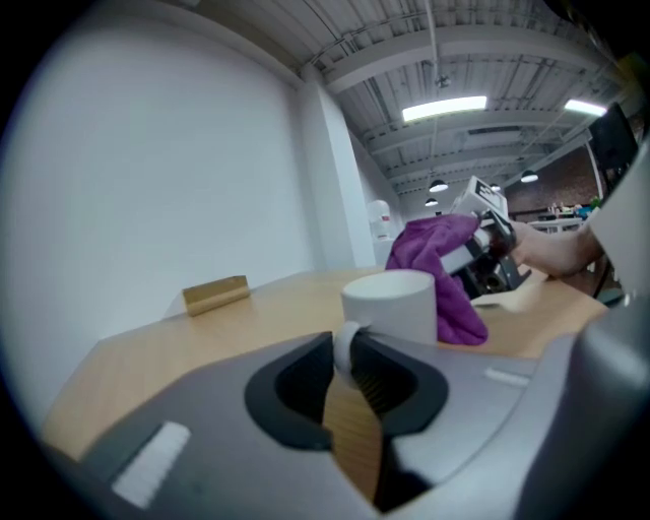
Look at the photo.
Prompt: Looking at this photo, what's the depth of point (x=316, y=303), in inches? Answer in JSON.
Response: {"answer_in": 14.6}

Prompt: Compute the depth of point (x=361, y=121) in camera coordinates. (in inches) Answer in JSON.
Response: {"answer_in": 82.3}

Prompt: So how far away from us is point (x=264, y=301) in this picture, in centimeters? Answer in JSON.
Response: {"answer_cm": 44.7}

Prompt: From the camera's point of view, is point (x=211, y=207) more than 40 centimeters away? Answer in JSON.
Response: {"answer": true}

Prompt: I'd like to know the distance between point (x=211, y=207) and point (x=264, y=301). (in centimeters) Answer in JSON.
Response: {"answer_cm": 46.6}

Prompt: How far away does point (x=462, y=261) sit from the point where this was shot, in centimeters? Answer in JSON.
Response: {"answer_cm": 12.5}

